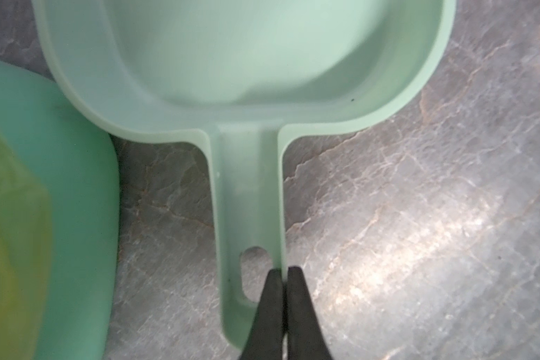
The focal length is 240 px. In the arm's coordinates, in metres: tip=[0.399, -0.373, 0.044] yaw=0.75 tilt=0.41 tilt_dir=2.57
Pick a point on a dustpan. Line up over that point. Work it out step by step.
Dustpan: at (267, 33)
Where the gripper would land: (283, 250)
Gap right in the picture ≈ -0.006 m
Gap up in the picture ≈ 0.099 m
Picture right, in the arm's axes = (cos(yaw), sin(yaw)) = (cos(0.75), sin(0.75)) = (0.732, 0.682)
Picture up, in the arm's axes = (-sin(yaw), cos(yaw)) = (-0.682, 0.732)
Move = gap right · picture right + gap up · picture up = -0.006 · (0.732, 0.682) + 0.099 · (-0.682, 0.732) = (-0.072, 0.068) m
Target = tip + move = (0.399, -0.373) + (-0.072, 0.068) = (0.327, -0.305) m
Distance to move = √((-0.072)² + 0.068²) = 0.099 m
Lined up to begin with (within 0.02 m)? 0.099 ≥ 0.02, so no
